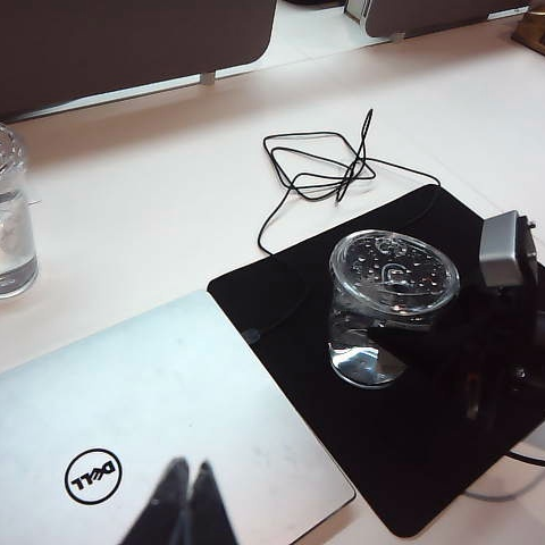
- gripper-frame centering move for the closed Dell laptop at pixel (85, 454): Left by 11.1 centimeters, then down by 22.9 centimeters
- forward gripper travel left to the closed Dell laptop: 21.0 centimeters
